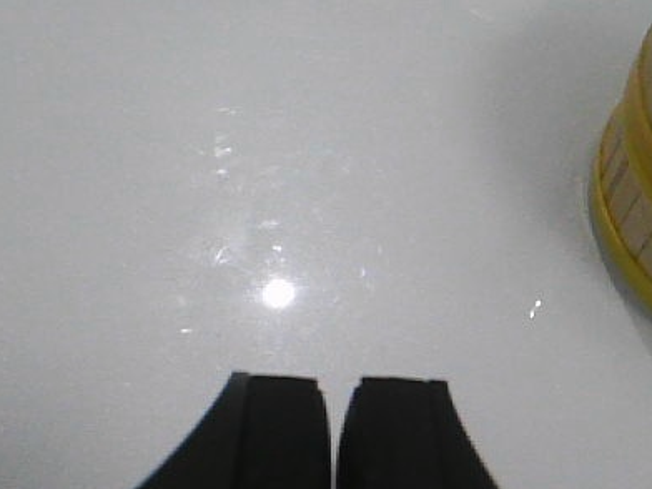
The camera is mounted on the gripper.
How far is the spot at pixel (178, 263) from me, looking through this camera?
41.3 cm
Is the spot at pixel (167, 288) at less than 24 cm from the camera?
no
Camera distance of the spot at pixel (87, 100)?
47.3 cm
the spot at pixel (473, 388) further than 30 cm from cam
yes
